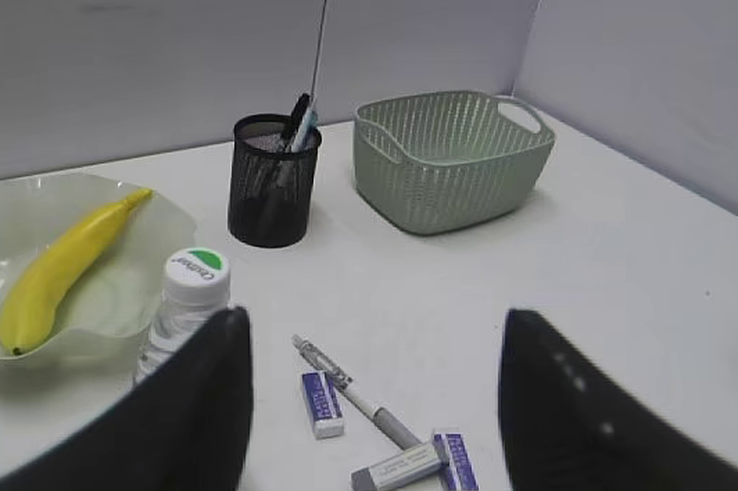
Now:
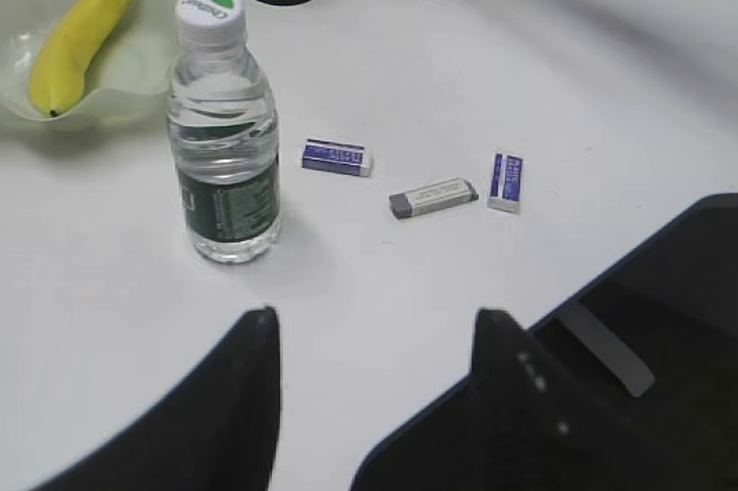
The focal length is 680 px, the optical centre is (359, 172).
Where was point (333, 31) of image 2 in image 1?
[312, 276]
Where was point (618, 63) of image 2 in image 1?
[588, 331]
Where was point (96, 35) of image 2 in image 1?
[76, 268]
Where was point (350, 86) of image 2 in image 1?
[324, 336]
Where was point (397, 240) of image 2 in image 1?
out of view
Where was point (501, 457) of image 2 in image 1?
on the gripper
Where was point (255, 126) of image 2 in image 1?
hidden
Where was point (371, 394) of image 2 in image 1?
out of view
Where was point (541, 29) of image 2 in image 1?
[514, 291]
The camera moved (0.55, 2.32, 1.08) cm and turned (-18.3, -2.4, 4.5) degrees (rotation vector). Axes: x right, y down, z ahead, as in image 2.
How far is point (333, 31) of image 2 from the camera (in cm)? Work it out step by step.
In image 1: (312, 276)
Lens distortion: small
Without the rotation = (312, 276) rotated by (18.3, 2.4, -4.5) degrees = (340, 59)
Disparity in y = 59 - 31 = 28 px
Pixels from centre = 59 - 172 = -113 px
Depth = (focal length * move down - pixels from centre * move ahead) / disparity = (680 * 2.32 - (-113) * 1.08) / 28 = (1577.6 - (-122.04)) / 28 = 1699.64 / 28 = 60.7 cm
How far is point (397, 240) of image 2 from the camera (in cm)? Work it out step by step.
In image 1: out of view, so can't triangulate
Estimated depth ≈ 44.6 cm
